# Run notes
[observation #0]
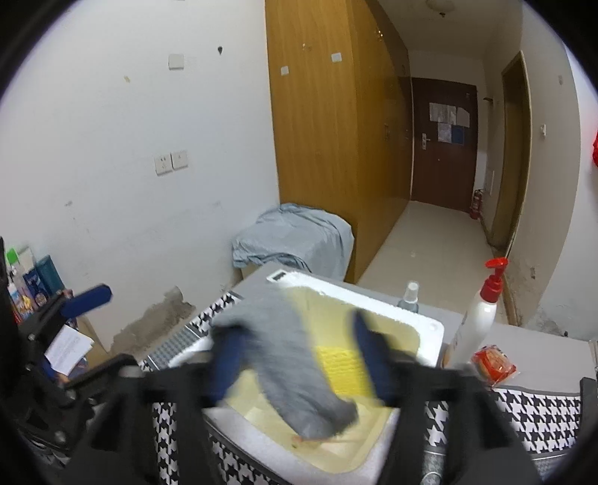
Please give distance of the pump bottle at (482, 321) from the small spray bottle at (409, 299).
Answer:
10.9 cm
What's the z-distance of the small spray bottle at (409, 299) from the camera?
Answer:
28.1 cm
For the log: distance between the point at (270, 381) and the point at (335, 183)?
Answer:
134.5 cm
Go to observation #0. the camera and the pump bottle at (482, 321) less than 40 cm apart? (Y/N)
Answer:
Y
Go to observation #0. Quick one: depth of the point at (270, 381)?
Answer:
9.7 cm
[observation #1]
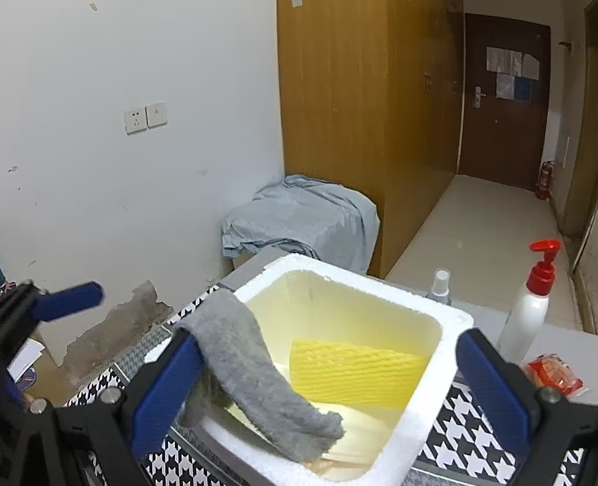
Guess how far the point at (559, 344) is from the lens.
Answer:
30.5 cm
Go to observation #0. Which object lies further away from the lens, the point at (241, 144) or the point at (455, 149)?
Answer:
The point at (455, 149)
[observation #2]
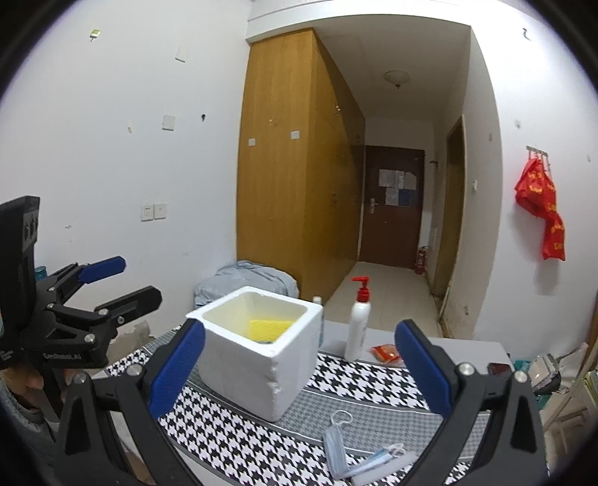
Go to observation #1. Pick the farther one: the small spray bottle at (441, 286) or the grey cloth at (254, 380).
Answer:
The small spray bottle
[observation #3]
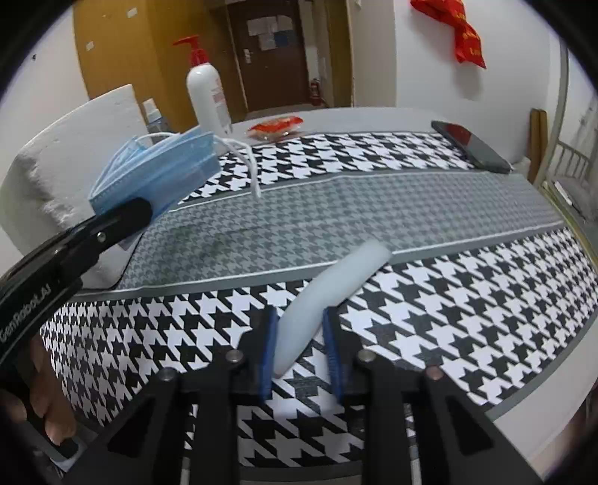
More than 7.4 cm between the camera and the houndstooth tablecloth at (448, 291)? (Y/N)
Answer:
Y
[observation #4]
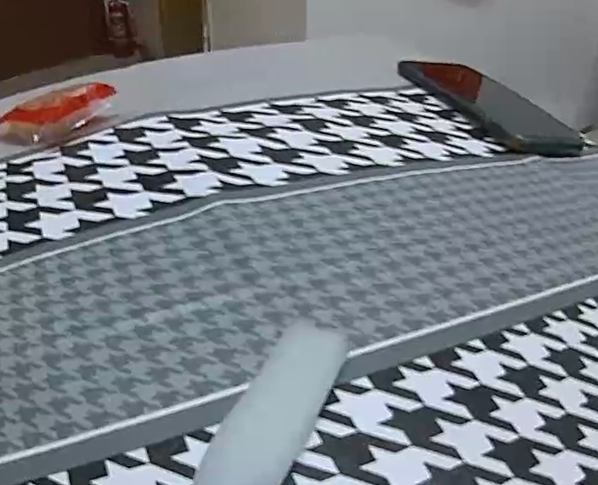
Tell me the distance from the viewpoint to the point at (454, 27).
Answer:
144.1 cm
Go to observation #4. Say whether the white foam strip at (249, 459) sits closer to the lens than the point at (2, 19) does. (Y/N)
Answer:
Y
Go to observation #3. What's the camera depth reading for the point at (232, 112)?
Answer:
230.9 cm
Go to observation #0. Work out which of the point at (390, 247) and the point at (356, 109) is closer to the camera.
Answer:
The point at (356, 109)
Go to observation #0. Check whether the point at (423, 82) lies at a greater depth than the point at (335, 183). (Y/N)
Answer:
Y
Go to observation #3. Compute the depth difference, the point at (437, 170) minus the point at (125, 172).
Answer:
13.4 cm
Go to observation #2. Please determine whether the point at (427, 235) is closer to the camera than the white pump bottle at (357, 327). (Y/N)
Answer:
N
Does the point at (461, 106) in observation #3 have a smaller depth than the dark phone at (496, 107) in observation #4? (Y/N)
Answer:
N
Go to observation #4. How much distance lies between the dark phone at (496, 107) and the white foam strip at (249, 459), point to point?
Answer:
32.9 cm
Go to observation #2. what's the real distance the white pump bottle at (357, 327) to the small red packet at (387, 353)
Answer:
11.2 cm
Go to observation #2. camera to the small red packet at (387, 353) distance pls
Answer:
46.8 cm
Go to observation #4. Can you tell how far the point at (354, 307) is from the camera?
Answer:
19.1 cm
